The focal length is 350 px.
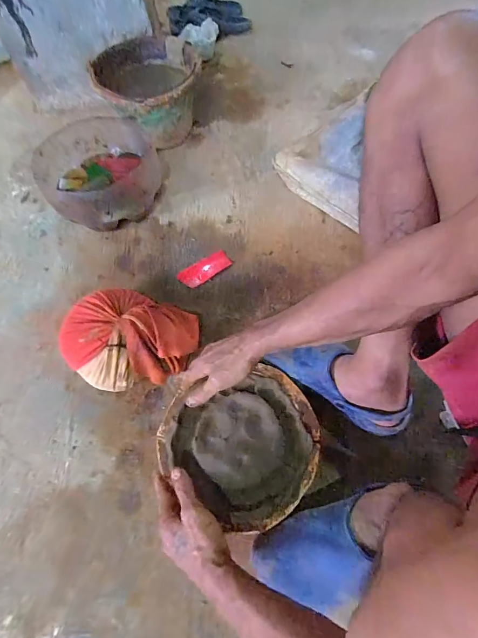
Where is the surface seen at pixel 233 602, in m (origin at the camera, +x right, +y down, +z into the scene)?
(-0.004, 0.275, 0.355)

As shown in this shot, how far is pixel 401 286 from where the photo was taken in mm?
339

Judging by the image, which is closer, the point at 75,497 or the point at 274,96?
the point at 75,497

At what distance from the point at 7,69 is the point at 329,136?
0.992 meters

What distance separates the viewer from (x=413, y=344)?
451 mm

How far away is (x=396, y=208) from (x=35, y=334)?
2.104ft

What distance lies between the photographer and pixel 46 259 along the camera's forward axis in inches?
29.08

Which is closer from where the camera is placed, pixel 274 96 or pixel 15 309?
pixel 15 309

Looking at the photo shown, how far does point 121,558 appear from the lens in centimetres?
50.8

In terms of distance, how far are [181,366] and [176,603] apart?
31.6 cm

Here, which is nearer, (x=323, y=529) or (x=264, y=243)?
(x=323, y=529)

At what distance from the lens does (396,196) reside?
359 mm

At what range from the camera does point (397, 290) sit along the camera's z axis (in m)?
0.343

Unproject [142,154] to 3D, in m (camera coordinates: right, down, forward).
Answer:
(-0.222, -0.381, 0.801)

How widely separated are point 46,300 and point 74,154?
0.343 meters

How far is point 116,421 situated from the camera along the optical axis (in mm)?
591

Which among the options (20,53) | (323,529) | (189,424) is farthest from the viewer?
(20,53)

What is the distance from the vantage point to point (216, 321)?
26.10 inches

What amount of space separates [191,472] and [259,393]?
0.482 feet

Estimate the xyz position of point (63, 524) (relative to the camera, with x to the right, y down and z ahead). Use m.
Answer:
(-0.252, 0.294, 0.529)

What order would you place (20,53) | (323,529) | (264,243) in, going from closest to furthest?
1. (323,529)
2. (264,243)
3. (20,53)

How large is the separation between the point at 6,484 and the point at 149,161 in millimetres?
673

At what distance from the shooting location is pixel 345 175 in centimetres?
78.7
